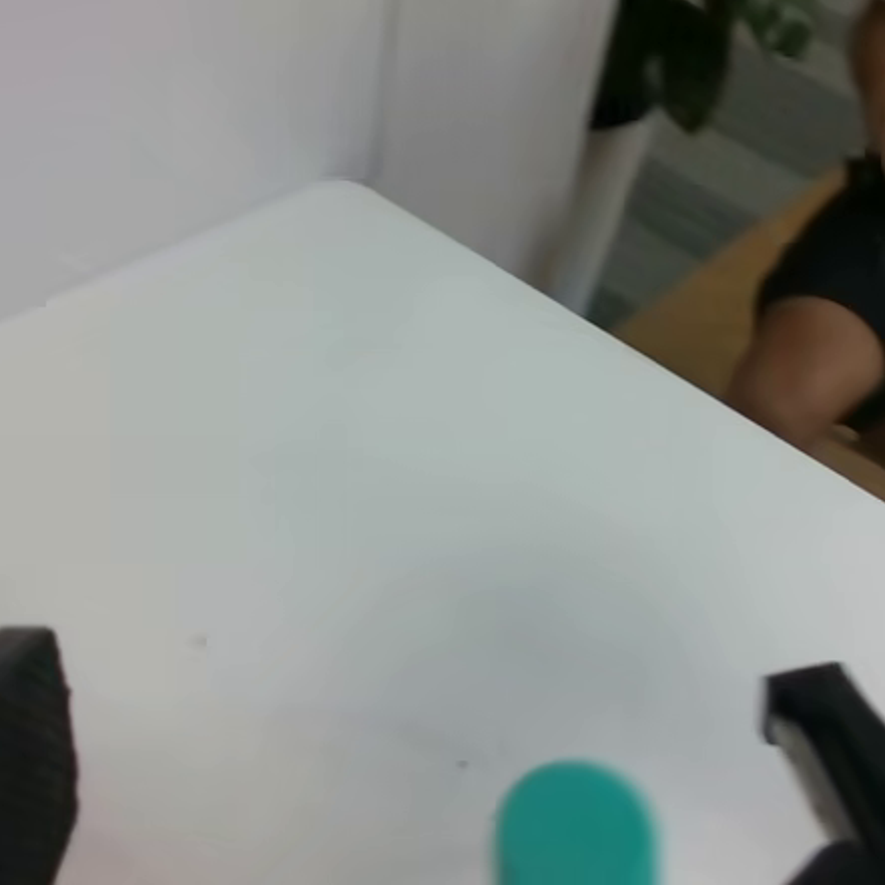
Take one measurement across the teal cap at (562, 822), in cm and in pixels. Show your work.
Physical size: about 1.9 cm
Endpoints: (496, 822), (653, 822)
Size in pixels = 653 - 496 = 157 px
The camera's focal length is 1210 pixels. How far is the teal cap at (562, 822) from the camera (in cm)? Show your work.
Depth = focal length * physical size / size in pixels = 1210 * 1.9 / 157 = 14.6 cm
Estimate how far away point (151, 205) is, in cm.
68.0
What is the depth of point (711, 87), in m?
1.389
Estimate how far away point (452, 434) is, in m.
0.642
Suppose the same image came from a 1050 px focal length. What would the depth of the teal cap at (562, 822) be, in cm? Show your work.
Depth = focal length * physical size / size in pixels = 1050 * 1.9 / 157 = 12.7 cm
